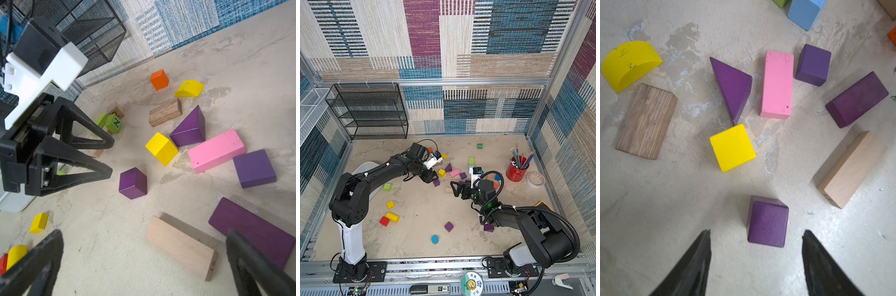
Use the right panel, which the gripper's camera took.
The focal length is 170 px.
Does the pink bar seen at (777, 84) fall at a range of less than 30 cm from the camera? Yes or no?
Yes
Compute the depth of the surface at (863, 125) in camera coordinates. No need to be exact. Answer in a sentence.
I'd estimate 17 cm.
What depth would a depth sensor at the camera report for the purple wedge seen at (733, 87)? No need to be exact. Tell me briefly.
Approximately 14 cm.
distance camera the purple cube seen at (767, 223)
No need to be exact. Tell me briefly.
About 13 cm from the camera.
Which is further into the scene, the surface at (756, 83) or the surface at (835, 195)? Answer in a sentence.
I think the surface at (756, 83).
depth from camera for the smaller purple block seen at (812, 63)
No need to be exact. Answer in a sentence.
It's about 16 cm away.
